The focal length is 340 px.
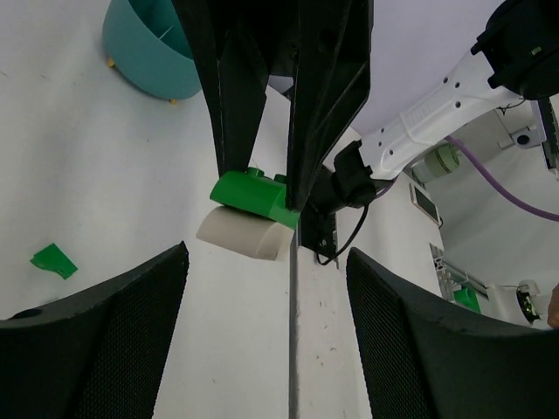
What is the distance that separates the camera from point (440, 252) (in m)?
0.974

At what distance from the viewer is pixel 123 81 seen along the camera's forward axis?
0.441m

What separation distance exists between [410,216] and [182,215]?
27.39 inches

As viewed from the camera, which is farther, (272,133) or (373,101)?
(373,101)

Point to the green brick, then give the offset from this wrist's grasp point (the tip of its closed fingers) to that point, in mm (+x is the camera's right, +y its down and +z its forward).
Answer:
[254, 196], offset (-5, -24, 5)

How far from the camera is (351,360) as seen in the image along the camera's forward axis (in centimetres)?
52.3

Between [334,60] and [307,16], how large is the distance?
0.062ft

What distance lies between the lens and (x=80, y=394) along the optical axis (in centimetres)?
7.2

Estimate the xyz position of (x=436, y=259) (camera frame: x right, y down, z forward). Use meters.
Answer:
(0.430, 0.131, 0.926)

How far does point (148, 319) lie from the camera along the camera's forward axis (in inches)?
4.22

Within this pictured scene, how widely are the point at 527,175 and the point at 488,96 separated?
42.09 inches

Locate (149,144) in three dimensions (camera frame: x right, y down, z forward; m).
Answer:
(-0.162, -0.085, 0.430)

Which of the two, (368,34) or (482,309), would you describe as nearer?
(368,34)

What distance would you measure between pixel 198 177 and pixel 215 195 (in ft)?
1.040

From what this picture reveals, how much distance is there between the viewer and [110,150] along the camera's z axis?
38.9 cm

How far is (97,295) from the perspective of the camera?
0.090 meters

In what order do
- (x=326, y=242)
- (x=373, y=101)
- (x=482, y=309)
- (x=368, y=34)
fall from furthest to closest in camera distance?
(x=482, y=309) > (x=373, y=101) > (x=326, y=242) > (x=368, y=34)

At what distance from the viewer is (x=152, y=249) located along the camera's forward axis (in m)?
0.376
